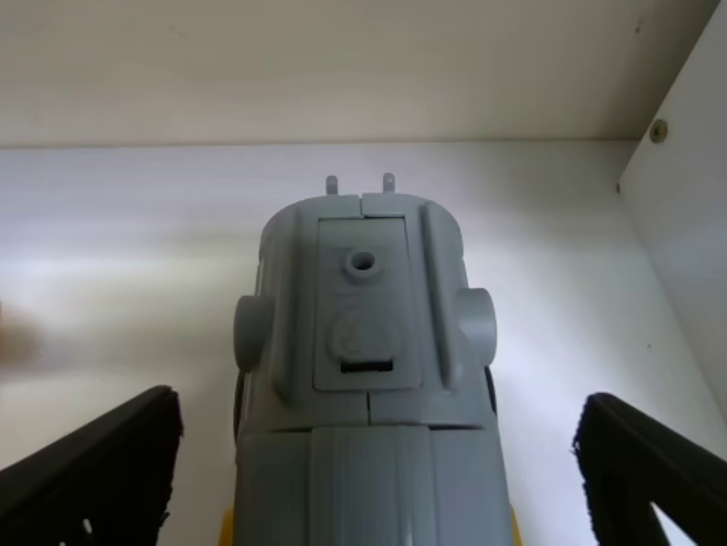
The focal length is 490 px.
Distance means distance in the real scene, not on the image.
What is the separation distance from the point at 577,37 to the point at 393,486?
0.551 ft

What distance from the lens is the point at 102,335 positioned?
152mm

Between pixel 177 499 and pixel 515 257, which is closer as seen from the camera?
pixel 177 499

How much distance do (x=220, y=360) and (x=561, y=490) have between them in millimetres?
101

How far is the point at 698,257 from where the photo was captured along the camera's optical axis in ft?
0.496

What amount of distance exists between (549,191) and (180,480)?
160mm

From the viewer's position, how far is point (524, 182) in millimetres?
193

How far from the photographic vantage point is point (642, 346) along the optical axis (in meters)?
0.152

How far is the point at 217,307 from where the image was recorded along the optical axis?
159 mm

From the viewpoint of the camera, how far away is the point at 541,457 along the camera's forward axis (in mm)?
132

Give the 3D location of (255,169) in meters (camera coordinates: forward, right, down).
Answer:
(0.197, -0.044, -0.042)

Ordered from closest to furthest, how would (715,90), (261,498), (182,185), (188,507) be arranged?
(261,498), (188,507), (715,90), (182,185)

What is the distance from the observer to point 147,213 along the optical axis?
0.183 meters

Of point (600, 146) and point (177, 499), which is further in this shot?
point (600, 146)

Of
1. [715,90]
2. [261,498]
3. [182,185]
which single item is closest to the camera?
[261,498]

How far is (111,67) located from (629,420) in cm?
19.5

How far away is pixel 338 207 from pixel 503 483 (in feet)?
0.176

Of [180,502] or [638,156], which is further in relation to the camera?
[638,156]

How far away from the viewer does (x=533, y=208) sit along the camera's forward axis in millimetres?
185

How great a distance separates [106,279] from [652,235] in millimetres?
189

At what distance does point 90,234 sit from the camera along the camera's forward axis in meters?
0.177

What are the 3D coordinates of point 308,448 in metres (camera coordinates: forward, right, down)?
(0.068, -0.008, 0.024)

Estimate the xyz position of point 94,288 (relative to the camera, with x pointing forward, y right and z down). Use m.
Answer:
(0.163, -0.091, 0.005)
